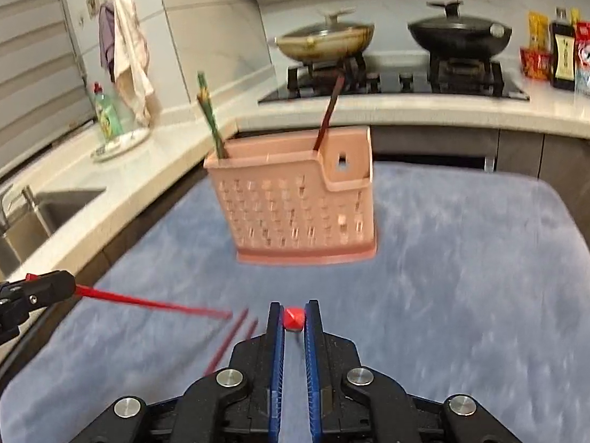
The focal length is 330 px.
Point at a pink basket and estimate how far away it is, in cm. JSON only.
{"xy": [294, 204], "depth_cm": 37.0}
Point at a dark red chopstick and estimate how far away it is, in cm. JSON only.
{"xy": [214, 315], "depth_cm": 37.3}
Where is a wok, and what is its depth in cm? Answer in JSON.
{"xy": [454, 35], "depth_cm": 67.4}
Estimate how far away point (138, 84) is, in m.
0.84
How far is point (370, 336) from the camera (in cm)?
31.4
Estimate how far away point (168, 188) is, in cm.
66.3
